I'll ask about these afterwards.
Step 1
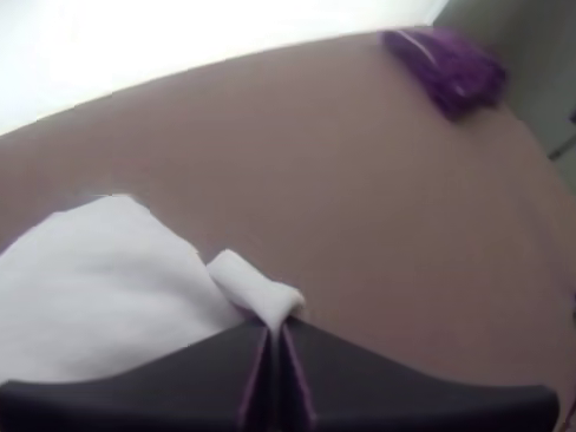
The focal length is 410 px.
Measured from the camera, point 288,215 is 47.4 cm away.
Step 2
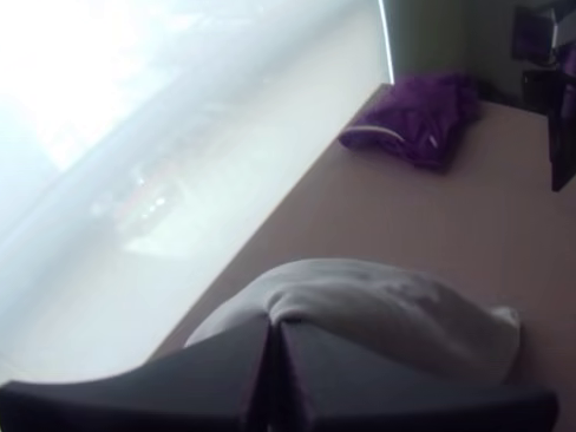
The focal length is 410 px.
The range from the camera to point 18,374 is 54.5 cm.
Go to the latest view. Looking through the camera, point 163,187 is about 71.3 cm away.
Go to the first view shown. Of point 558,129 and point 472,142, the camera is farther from point 558,129.
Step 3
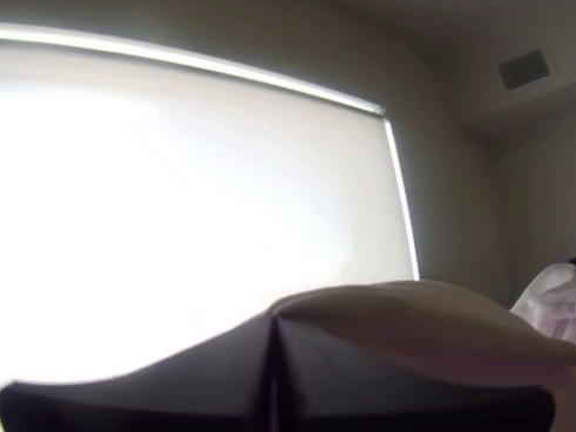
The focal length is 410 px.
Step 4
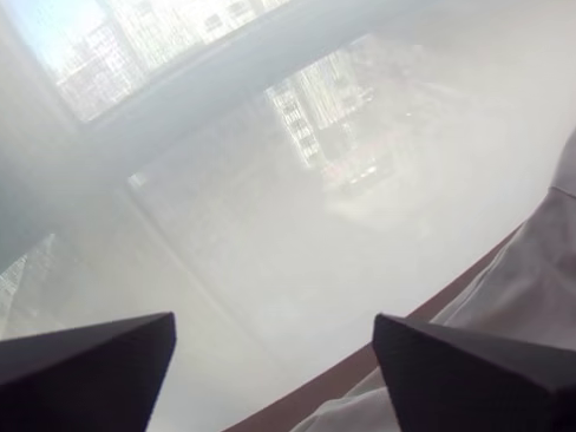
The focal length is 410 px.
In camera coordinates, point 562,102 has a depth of 41.0 cm.
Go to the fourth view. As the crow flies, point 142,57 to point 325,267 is 26.0 cm.
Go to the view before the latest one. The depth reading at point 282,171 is 107.2 cm.
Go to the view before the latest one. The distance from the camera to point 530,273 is 165.9 cm.
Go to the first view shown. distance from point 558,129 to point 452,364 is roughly 179.9 cm
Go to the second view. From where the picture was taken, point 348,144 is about 76.8 cm away.
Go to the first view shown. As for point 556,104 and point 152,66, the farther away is point 556,104.
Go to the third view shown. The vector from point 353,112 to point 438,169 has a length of 47.7 cm.
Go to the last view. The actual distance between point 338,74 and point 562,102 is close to 30.1 cm.
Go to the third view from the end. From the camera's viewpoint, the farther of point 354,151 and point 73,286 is point 354,151.
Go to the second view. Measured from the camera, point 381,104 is 77.0 cm away.
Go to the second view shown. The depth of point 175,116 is 69.4 cm.
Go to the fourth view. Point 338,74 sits 35.9 cm from the camera.
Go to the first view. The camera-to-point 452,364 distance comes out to 45.6 cm.
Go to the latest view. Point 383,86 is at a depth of 37.6 cm.
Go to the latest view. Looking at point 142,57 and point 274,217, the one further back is point 274,217.
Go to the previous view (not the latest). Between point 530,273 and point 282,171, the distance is 135.2 cm.
